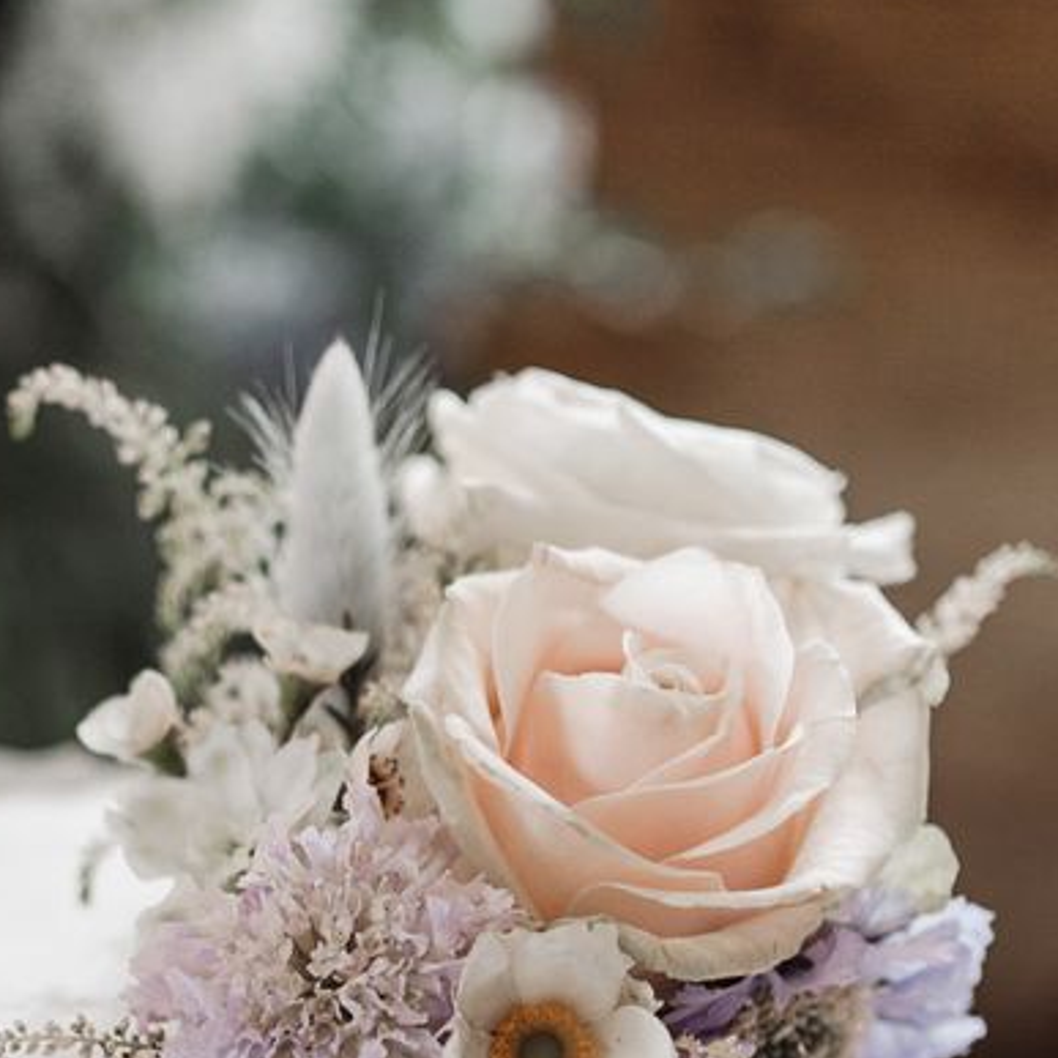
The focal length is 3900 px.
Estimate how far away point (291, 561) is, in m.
0.503
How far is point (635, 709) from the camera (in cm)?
46.0
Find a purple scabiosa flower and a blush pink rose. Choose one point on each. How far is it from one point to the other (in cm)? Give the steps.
Purple scabiosa flower: pixel (321, 985), depth ≈ 46.1 cm
Blush pink rose: pixel (673, 747), depth ≈ 46.3 cm
Difference in the image plane ≈ 5.0 cm
Depth difference = 46.3 - 46.1 = 0.2 cm
Total distance = sqrt(difference in the image plane^2 + depth difference^2) = sqrt(5.0^2 + 0.2^2) = 5.0 cm
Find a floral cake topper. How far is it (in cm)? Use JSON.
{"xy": [534, 821], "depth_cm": 46.0}
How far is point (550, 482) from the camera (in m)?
0.497
